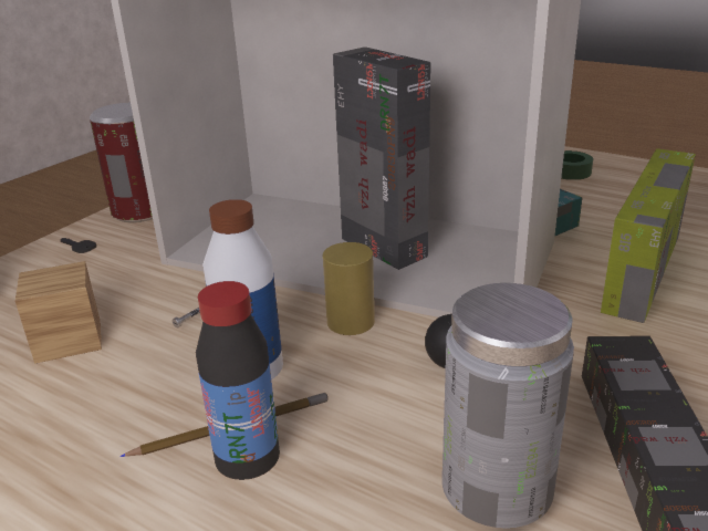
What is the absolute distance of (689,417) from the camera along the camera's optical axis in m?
0.44

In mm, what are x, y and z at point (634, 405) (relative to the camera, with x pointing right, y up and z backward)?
(178, -89, -453)

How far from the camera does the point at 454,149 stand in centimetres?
72.6

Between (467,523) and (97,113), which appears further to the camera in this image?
(97,113)

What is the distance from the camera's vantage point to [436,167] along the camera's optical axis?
743 mm

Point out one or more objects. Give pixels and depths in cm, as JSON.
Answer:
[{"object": "jar", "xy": [505, 403], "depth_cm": 36.8}, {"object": "can", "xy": [121, 163], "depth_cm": 77.2}, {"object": "bottle", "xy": [236, 383], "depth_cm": 42.3}]

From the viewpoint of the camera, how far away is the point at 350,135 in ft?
2.19

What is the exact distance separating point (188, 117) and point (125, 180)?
0.12 m

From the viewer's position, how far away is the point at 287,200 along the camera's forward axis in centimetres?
83.1

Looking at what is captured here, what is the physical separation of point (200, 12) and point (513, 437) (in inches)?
20.73

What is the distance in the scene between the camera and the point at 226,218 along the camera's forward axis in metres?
0.49

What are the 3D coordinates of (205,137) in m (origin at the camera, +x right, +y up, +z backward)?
(-0.155, 0.133, -0.745)

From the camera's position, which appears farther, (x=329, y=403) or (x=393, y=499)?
(x=329, y=403)

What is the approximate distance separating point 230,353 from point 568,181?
1.907 feet

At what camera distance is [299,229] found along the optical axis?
763 millimetres

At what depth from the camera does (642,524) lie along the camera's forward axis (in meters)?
0.41

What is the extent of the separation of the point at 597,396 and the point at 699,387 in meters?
0.09

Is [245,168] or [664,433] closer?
[664,433]
